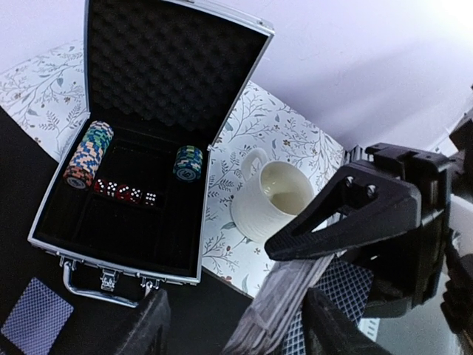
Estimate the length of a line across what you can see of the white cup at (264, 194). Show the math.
True span ≈ 11.9 cm
Edges: (237, 227), (291, 164)
Span in pixels = √((291 − 237)² + (227 − 164)²) = 83 px
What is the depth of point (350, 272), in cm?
13.1
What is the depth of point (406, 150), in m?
0.121
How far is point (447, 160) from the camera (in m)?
0.098
